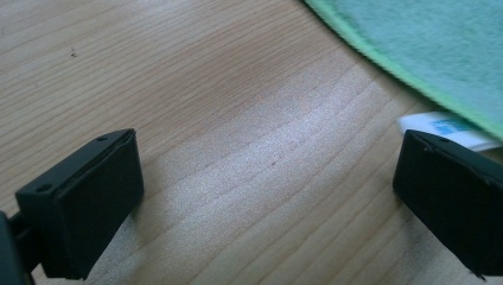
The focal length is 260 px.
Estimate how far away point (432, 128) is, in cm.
10.1
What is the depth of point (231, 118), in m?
0.106
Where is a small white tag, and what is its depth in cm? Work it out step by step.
Location: (452, 128)
Edges: (400, 118), (496, 140)
Apparent size = √((496 - 400)² + (140 - 118)²) = 98 px
True size ≈ 3.8 cm
Distance from the camera = focal length · true size / apparent size = 260 · 3.8 / 98 = 10.1 cm
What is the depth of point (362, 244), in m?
0.088
